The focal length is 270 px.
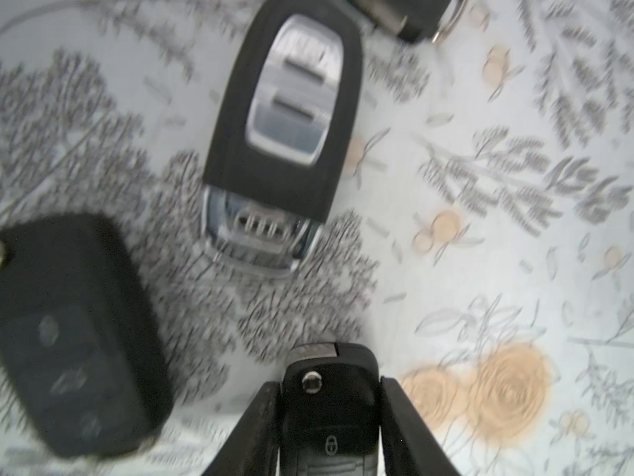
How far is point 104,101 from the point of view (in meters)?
0.082

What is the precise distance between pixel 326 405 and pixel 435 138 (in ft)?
0.310

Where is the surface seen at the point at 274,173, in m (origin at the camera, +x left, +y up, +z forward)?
(0.012, 0.017, 0.078)

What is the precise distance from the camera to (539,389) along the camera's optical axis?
0.118m

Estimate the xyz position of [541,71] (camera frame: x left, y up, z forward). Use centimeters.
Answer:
(-9.1, 6.3, 10.5)

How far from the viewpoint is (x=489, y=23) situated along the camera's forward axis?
0.100 meters

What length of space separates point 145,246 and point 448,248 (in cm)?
10.8

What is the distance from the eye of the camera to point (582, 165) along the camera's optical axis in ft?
0.367

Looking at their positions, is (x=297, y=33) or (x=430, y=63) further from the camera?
(x=430, y=63)

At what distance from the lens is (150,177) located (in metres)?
0.085

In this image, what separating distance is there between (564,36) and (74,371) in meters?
0.199

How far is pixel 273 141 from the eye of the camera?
0.252 ft

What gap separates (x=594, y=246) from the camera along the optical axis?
116mm

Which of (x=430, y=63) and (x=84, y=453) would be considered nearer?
(x=84, y=453)

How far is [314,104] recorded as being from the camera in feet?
0.259

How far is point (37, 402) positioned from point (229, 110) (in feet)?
0.287

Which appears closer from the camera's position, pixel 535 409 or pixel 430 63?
pixel 430 63
